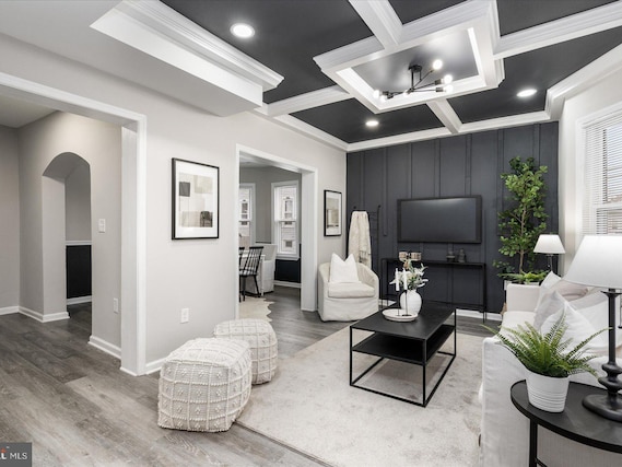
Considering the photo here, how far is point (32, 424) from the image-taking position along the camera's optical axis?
2.20 metres

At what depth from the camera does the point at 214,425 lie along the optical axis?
2134 mm

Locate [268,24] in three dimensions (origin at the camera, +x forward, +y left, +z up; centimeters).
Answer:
(248, 31, 152)

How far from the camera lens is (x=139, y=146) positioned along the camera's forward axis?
9.75ft

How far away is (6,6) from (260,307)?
14.7ft

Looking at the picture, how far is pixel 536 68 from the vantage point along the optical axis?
127 inches

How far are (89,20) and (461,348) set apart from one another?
423 cm

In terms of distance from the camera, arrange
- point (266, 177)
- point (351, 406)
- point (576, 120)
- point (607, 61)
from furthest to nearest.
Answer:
point (266, 177) > point (576, 120) > point (607, 61) > point (351, 406)

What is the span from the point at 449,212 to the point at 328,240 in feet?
6.33

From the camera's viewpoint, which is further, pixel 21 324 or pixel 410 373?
pixel 21 324

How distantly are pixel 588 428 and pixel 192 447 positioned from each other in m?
1.95

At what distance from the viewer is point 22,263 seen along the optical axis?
495 centimetres

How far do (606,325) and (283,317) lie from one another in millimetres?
3782

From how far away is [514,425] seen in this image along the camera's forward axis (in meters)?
1.69

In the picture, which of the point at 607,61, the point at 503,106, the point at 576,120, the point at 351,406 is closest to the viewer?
the point at 351,406

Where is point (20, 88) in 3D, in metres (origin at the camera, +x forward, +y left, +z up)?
(2.28, 1.97, 0.99)

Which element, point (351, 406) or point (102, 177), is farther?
point (102, 177)

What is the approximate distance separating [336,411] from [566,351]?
4.84 ft

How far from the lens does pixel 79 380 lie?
2.84 metres

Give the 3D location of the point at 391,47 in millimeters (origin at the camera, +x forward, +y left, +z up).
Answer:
(2595, -613, 1410)

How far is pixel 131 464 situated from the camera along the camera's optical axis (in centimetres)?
185

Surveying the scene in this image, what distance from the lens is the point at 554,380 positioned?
1.38 meters

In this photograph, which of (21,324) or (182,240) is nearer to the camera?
(182,240)
